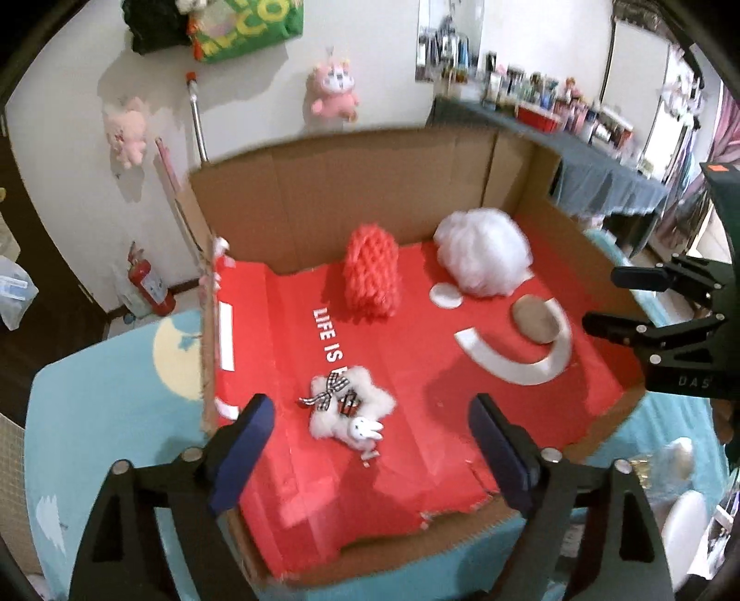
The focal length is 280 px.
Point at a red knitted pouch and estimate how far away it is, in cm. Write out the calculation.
Location: (372, 272)
Endpoints: (342, 273), (398, 269)
Apparent size = √((398 − 342)² + (273 − 269)²) = 56 px
True size ≈ 4.6 cm
Depth = focal length × true size / apparent size = 280 × 4.6 / 56 = 23.0 cm
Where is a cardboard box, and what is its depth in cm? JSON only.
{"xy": [351, 185], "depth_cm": 22.7}
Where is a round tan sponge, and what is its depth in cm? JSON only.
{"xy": [535, 319], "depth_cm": 24.3}
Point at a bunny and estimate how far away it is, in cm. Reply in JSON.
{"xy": [349, 411], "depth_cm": 19.0}
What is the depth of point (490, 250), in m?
0.227
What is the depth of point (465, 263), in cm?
24.0
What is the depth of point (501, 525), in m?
0.150
